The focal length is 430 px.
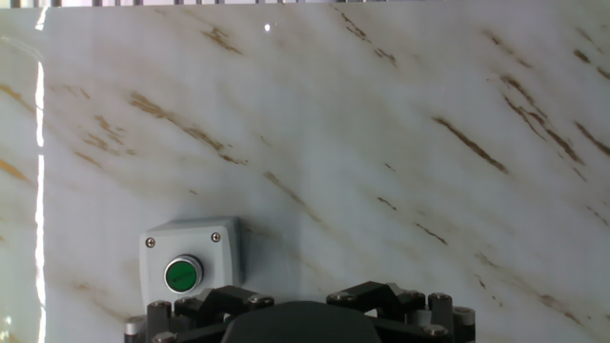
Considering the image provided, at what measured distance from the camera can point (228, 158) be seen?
406 mm

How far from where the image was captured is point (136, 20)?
40.5 cm

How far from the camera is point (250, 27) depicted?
0.408m

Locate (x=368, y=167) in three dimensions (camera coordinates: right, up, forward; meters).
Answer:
(0.058, 0.000, 0.409)

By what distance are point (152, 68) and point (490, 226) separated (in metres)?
0.353

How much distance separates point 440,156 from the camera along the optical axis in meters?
0.411

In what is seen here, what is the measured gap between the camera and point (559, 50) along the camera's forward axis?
41.6cm

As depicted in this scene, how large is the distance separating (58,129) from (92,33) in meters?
0.094

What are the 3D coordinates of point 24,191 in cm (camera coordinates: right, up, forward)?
(-26.3, -2.2, 40.1)

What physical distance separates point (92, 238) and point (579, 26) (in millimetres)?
505

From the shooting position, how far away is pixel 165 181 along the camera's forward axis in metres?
0.404

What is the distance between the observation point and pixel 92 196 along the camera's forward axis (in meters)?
0.402

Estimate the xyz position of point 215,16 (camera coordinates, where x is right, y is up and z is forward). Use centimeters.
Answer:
(-8.7, 14.2, 40.7)

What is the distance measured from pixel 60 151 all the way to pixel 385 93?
0.309 meters

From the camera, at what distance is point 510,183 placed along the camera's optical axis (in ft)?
1.356

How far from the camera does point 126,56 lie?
40.5cm

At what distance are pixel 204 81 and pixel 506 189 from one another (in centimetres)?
30.5

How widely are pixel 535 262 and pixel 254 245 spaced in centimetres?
26.7
